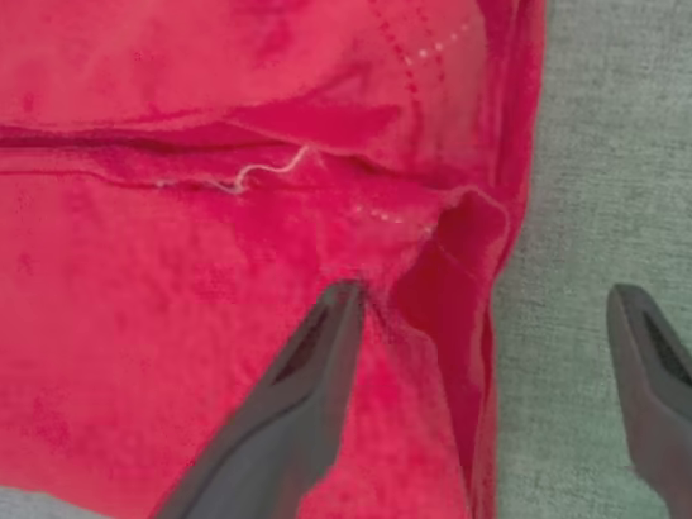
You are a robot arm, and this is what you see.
Is pixel 114,177 at a shallower depth than pixel 263,428? Return JSON. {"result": false}
What's the camera depth reading for pixel 553,133 in cm? Return JSON. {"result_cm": 12.2}
Now find how far pixel 114,177 is from pixel 263,428. [cm] Return JSON. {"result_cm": 8.1}
Work out how far pixel 682,444 is from the camera's viewpoint. [cm] Return JSON. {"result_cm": 7.2}
